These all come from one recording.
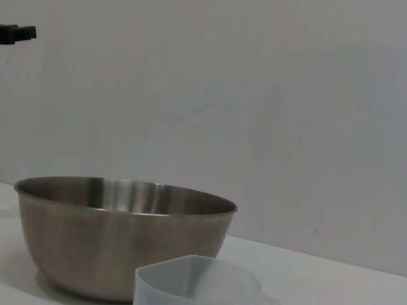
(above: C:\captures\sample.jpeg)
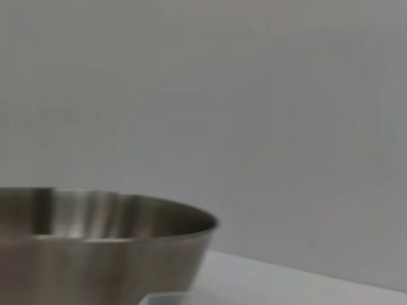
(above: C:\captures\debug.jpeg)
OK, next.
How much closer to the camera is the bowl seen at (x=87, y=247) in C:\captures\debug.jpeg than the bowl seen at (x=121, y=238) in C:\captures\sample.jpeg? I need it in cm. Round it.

7 cm.

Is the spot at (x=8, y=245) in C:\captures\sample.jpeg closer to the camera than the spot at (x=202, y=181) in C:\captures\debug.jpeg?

Yes.

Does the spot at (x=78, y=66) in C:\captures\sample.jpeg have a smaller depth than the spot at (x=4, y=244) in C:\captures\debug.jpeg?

No.

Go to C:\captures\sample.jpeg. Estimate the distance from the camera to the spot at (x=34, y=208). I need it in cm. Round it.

Approximately 33 cm.

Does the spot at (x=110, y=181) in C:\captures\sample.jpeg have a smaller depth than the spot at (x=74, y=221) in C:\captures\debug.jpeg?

No.

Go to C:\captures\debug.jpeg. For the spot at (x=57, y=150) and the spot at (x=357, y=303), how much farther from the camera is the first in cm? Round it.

Approximately 25 cm.

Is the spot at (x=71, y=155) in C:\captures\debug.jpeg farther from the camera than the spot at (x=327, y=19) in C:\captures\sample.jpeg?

Yes.

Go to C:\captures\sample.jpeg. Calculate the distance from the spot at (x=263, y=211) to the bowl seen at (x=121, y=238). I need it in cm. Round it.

Approximately 35 cm.

